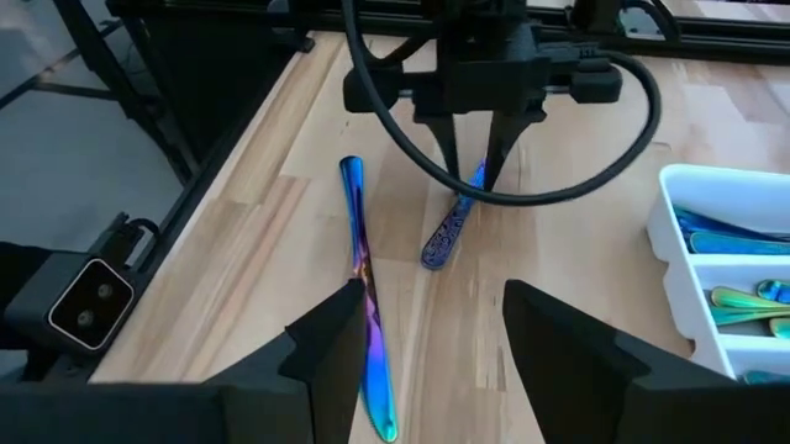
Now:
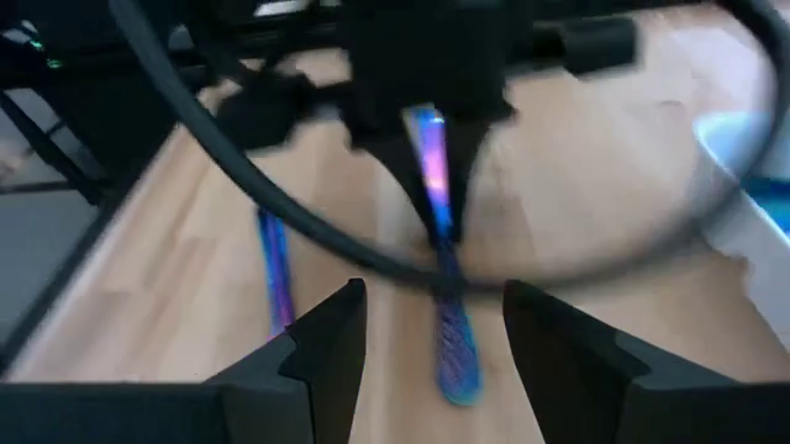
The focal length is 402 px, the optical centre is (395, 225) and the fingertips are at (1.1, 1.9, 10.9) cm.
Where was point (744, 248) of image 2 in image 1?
[668, 256]
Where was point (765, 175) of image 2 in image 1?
[701, 214]
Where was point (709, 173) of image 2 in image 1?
[660, 205]
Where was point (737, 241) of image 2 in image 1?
[665, 250]
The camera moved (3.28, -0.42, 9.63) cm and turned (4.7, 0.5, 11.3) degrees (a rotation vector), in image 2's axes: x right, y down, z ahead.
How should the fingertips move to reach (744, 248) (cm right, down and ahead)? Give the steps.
Match in image 1: (668, 256)
Lens distortion: small
Without the rotation = (668, 256) rotated by (-4.7, -0.5, -11.3) degrees = (668, 235)
Parallax in x = 668 - 744 = -76 px
Pixels from centre = 668 - 395 = 273 px
Depth = (focal length * move right - pixels from centre * move ahead) / parallax = (402 * 3.28 - 273 * 9.63) / (-76) = (1318.56 - 2628.99) / (-76) = -1310.43 / (-76) = 17.2 cm
Right of the camera ~ 15.1 cm
Down from the camera ~ 1.0 cm
Offset = (right, down, depth) - fingertips = (15.1, 1.0, 17.2) - (1.1, 1.9, 10.9) = (14.0, -0.9, 6.3) cm
Between the fingers? no
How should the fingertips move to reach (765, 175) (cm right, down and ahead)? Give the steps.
Match in image 1: (701, 214)
Lens distortion: small
Without the rotation = (701, 214) rotated by (-4.7, -0.5, -11.3) degrees = (689, 188)
Parallax in x = 689 - 765 = -76 px
Pixels from centre = 689 - 395 = 294 px
Depth = (focal length * move right - pixels from centre * move ahead) / parallax = (402 * 3.28 - 294 * 9.63) / (-76) = (1318.56 - 2831.22) / (-76) = -1512.66 / (-76) = 19.9 cm
Right of the camera ~ 18.6 cm
Down from the camera ~ -2.5 cm
Offset = (right, down, depth) - fingertips = (18.6, -2.5, 19.9) - (1.1, 1.9, 10.9) = (17.5, -4.4, 9.0) cm
Between the fingers? no
